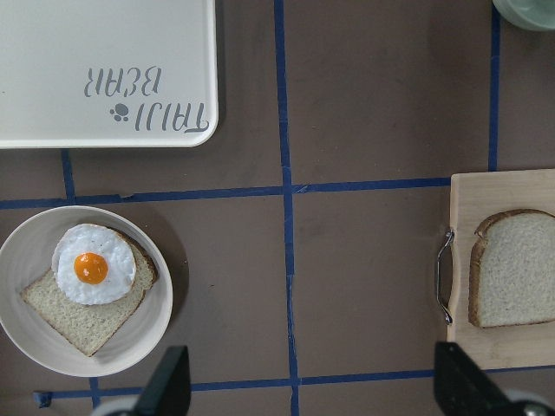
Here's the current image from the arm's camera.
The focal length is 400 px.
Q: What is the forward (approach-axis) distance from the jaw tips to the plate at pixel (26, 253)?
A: Counting only the direction the gripper points, the plate at pixel (26, 253) is ahead of the jaw tips by 291 millimeters.
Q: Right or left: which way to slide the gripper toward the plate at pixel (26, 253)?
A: In the photo, the plate at pixel (26, 253) is found to the left of the gripper.
